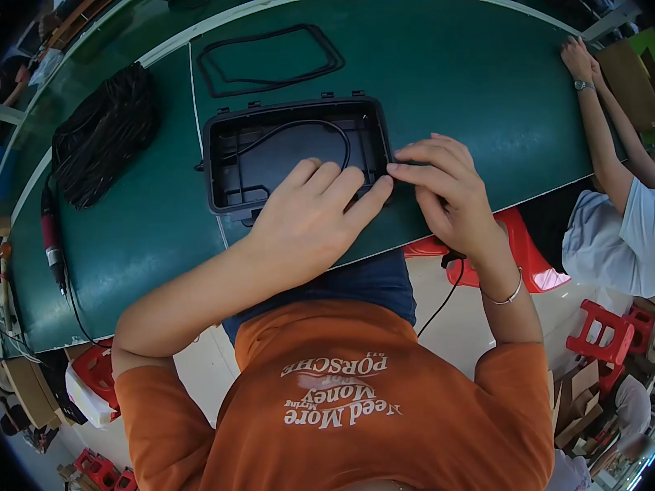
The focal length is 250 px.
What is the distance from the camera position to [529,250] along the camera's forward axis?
54.3 centimetres

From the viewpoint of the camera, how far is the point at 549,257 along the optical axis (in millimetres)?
478

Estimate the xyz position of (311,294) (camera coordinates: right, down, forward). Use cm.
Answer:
(-2.9, 8.7, 43.8)

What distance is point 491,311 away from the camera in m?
0.28

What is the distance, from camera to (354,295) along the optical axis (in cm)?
46.0

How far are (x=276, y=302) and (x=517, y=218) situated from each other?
26.65 inches

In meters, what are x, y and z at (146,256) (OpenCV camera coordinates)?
(-0.250, 0.014, 0.279)

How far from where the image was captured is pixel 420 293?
3.400 ft

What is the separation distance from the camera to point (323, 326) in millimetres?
334

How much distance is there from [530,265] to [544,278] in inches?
4.05

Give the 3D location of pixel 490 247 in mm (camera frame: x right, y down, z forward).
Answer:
(163, 2, 214)

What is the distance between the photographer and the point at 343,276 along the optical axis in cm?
45.6

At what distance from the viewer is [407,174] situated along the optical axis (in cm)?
21.0

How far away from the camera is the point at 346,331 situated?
32.0 centimetres

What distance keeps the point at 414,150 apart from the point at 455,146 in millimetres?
45

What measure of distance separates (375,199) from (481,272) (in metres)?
0.16
